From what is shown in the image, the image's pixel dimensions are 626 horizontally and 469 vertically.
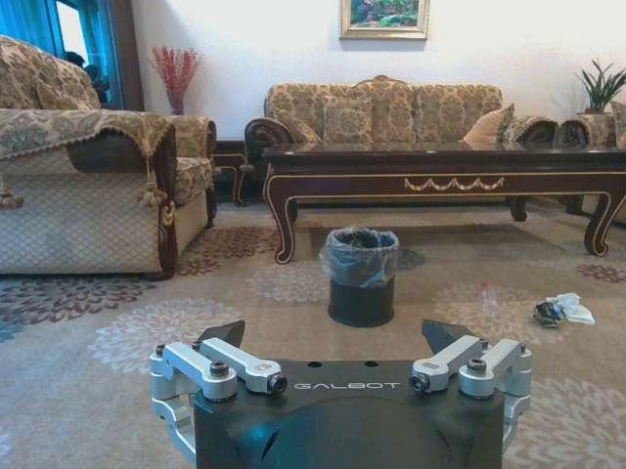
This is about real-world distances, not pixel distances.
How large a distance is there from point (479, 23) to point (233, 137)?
248.8 centimetres

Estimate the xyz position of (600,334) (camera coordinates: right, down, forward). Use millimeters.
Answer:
(886, 296, 1189)

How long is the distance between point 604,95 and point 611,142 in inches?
49.80

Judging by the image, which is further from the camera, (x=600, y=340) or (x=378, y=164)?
(x=378, y=164)

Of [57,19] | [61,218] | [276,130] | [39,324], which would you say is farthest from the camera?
[57,19]

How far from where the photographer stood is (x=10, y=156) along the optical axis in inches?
50.51

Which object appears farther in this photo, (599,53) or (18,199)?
(599,53)

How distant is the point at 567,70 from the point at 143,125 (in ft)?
12.967

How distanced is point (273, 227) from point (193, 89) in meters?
1.885

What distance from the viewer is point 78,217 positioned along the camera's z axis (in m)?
1.501

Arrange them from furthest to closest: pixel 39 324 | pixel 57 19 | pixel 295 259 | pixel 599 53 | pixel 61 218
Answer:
pixel 599 53 > pixel 57 19 > pixel 295 259 > pixel 61 218 > pixel 39 324

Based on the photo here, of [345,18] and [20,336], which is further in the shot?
[345,18]

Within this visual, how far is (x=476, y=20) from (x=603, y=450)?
3735mm

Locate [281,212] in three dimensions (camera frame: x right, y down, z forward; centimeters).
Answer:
(-15.3, -12.4, 175.6)

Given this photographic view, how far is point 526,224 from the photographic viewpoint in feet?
8.139

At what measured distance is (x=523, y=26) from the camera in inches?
137.84

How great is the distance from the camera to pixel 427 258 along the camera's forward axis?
6.163ft

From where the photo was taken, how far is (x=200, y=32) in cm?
340.3

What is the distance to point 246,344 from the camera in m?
1.156

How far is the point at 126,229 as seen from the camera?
59.82 inches

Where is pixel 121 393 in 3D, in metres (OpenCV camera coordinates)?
(-0.476, 0.379, 0.944)

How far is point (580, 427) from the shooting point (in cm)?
82.6

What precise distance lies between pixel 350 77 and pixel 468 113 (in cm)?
110.5
